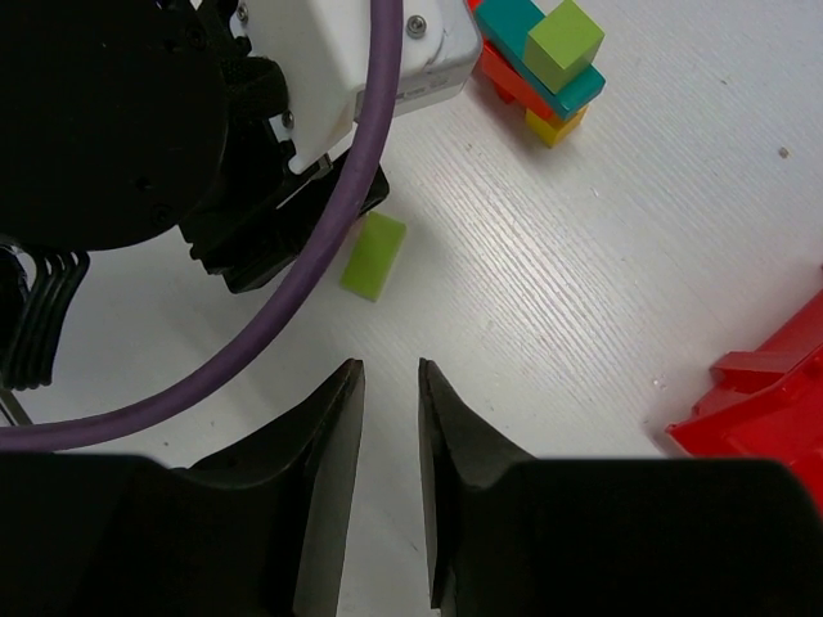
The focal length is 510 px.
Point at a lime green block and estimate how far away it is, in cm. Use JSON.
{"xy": [563, 44], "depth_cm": 22.9}
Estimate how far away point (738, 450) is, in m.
0.24
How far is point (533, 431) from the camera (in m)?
0.30
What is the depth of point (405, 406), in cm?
31.3
